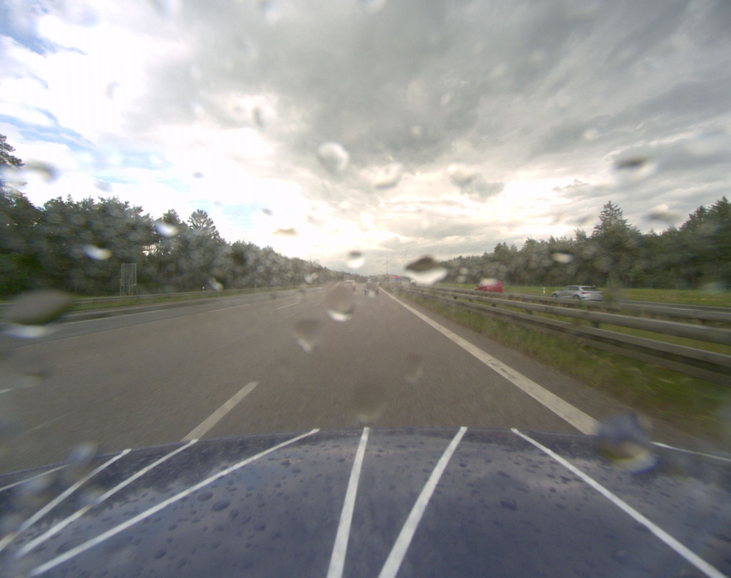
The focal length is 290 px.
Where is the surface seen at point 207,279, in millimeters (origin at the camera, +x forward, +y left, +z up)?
(56461, 31139, 1910)

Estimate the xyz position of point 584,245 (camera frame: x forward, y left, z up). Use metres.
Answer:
(62.51, -47.94, 9.47)

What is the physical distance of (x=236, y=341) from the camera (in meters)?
8.54

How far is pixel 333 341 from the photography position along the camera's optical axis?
7.97 metres

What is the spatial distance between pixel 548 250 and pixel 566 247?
18.7 ft

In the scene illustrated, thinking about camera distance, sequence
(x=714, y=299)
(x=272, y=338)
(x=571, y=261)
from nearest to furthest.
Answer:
(x=272, y=338) → (x=714, y=299) → (x=571, y=261)

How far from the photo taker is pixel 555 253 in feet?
250

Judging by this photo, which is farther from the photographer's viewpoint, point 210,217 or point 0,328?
point 210,217

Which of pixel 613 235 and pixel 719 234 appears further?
pixel 613 235

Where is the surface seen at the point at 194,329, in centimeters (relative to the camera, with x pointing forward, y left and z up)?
(1087, 646, -152)

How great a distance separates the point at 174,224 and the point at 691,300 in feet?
245

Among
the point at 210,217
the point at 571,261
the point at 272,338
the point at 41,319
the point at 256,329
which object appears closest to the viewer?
the point at 272,338

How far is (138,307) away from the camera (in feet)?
72.0

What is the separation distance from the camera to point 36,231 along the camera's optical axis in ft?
103

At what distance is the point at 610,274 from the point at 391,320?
7357 cm

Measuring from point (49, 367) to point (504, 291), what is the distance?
96.0 ft

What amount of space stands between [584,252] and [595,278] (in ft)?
20.9

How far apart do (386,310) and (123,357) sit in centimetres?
1128

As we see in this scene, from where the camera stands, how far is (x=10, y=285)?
25934mm

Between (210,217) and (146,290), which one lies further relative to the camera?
(210,217)

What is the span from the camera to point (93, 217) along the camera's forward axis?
34.6m

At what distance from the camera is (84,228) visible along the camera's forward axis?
3549 centimetres

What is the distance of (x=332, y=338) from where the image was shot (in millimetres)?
8439
